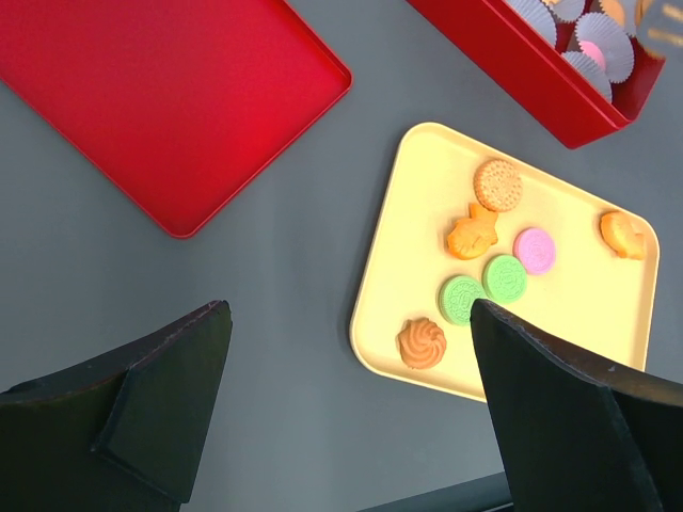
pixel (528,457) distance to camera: 0.101 m.
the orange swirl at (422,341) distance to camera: 0.339 m.
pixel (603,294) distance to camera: 0.417 m.
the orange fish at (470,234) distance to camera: 0.357 m.
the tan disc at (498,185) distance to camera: 0.378 m.
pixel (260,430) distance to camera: 0.307 m.
